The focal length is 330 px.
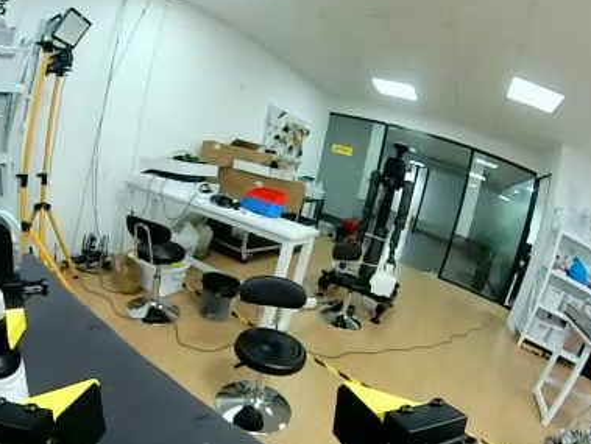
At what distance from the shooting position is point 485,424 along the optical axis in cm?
160.8

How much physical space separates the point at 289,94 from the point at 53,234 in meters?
3.54

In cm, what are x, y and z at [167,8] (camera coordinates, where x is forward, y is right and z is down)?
(241.8, -101.7, -204.1)

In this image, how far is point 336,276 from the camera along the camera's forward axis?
2.76 metres

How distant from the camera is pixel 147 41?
2368mm

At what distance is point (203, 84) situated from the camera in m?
3.07

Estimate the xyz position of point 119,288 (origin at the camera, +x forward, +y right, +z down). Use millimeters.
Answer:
(2089, -1263, 465)

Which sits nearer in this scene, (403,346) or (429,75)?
(403,346)

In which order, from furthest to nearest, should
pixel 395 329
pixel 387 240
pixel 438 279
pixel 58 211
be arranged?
pixel 438 279
pixel 387 240
pixel 395 329
pixel 58 211

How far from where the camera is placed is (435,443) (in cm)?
6.6

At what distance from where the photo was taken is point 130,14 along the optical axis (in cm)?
213.0

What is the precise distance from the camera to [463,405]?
1778 millimetres

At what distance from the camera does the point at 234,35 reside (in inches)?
127.42

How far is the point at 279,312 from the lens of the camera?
2.02 meters

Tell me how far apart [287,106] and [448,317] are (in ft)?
11.16

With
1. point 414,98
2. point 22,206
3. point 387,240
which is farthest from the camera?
point 414,98

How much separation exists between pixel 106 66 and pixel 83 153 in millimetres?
754

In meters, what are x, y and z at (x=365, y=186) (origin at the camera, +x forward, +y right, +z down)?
(5.466, 1.194, -0.619)

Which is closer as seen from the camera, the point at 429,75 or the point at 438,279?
the point at 429,75

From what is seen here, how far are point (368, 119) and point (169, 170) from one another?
13.304 ft

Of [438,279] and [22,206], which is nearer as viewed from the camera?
[22,206]

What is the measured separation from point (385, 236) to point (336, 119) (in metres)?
3.21

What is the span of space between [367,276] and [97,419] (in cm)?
294.7
